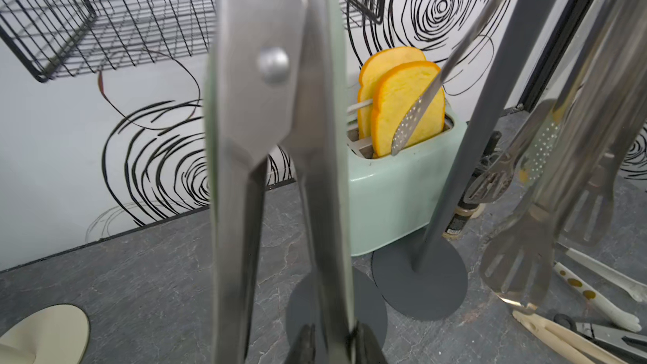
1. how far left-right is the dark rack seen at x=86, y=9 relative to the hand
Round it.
Approximately 26 cm to the left.
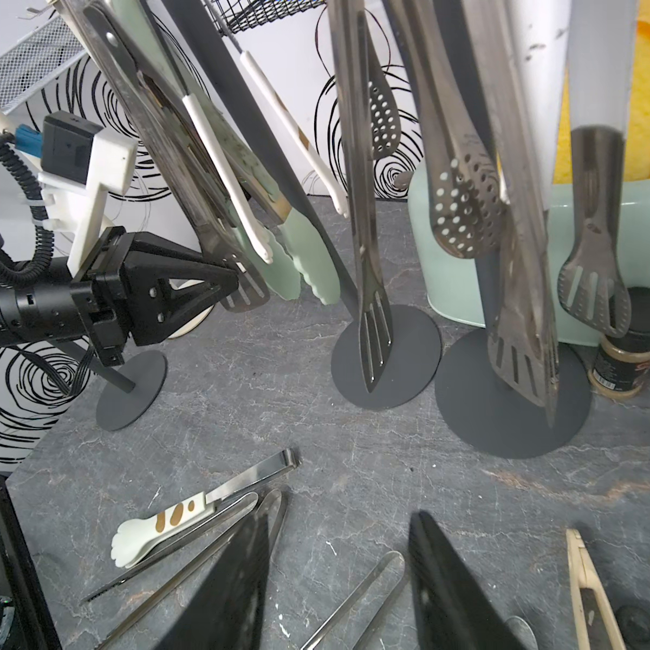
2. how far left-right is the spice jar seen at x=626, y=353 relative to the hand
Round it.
Approximately 21 cm to the right.
